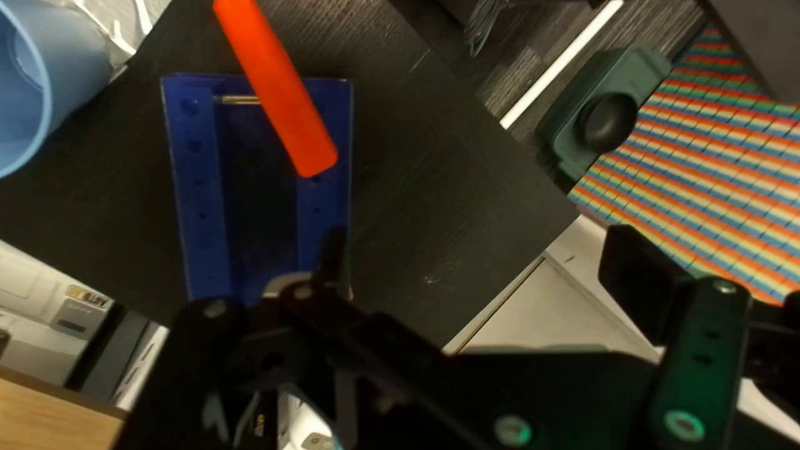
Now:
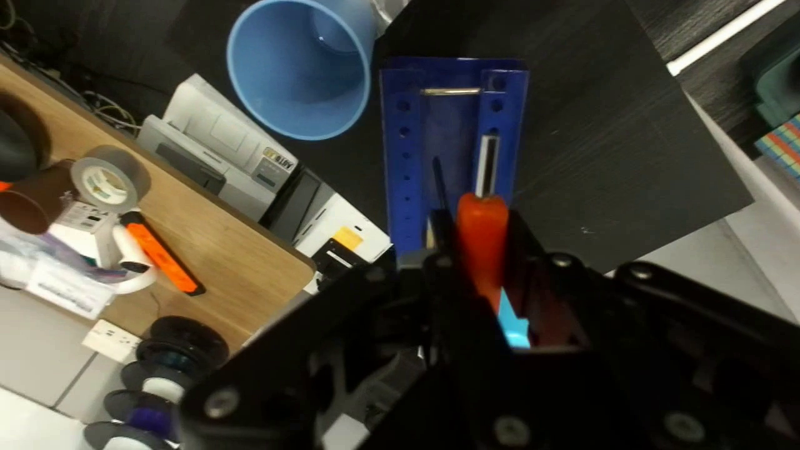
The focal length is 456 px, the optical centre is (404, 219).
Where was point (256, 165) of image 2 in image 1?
[57, 310]
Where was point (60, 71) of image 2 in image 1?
out of view
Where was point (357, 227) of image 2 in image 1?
hidden
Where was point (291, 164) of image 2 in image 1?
[106, 300]
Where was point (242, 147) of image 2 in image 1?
[35, 291]
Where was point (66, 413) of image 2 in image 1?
out of view
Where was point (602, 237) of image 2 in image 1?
[450, 284]
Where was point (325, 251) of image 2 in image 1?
hidden
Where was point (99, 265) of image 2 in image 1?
out of view
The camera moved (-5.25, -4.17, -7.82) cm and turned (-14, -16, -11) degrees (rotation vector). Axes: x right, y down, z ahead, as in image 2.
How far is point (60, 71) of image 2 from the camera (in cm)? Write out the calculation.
In image 1: out of view, so can't triangulate
Depth by eye: about 145.4 cm
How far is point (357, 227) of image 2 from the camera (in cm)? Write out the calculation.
In image 1: hidden, so can't triangulate
Depth by eye: about 120.6 cm
